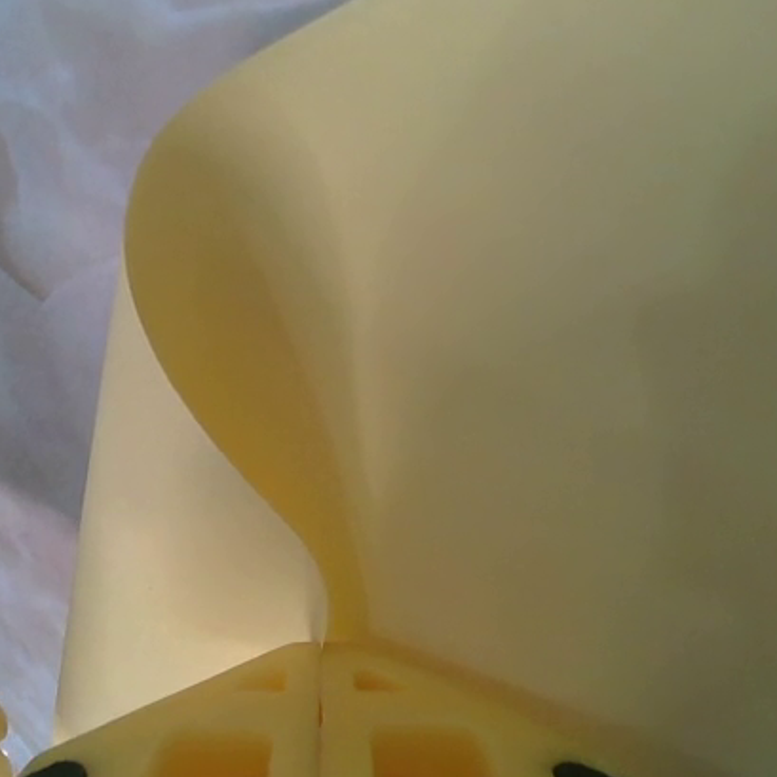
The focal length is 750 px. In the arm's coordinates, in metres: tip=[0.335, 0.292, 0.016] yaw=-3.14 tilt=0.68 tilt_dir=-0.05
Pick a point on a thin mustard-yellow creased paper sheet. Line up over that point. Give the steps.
Thin mustard-yellow creased paper sheet: at (519, 316)
Going straight down, the gripper lands at: (352, 655)
Offset right in the picture ≈ 0.018 m
Offset up in the picture ≈ 0.051 m
Picture right, in the arm's axes = (cos(yaw), sin(yaw)) = (cos(-3.14), sin(-3.14)) = (-1.000, -0.002)
Picture up, in the arm's axes = (-sin(yaw), cos(yaw)) = (0.002, -1.000)
Move = offset right · picture right + offset up · picture up = 0.018 · (-1.000, -0.002) + 0.051 · (0.002, -1.000) = (-0.018, -0.051) m
New position = tip + move = (0.335, 0.292) + (-0.018, -0.051) = (0.317, 0.241) m
Length of the move = √((-0.018)² + (-0.051)²) = 0.054 m
Lined up to begin with (within 0.02 m)? 0.054 ≥ 0.02, so no
